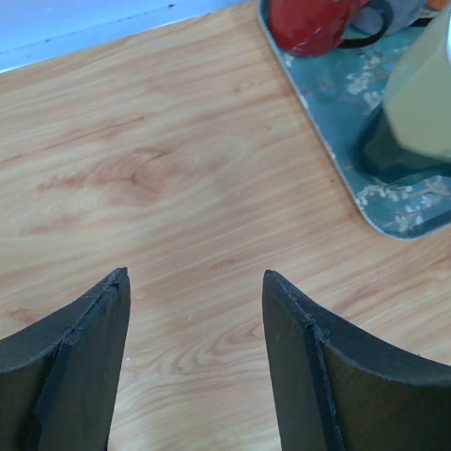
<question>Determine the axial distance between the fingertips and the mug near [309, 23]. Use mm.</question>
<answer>309 mm ahead.</answer>
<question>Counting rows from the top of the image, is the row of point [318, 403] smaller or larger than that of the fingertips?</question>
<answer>The row number is larger for point [318, 403].</answer>
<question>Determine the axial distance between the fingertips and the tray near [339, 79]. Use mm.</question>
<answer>312 mm ahead.</answer>
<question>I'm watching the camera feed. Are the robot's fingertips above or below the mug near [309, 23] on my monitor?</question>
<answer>The robot's fingertips appear below the mug near [309, 23] in the photo.</answer>
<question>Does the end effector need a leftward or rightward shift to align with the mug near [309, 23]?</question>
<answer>Should be right.</answer>
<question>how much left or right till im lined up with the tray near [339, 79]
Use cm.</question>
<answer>That's 14.9 cm right.</answer>
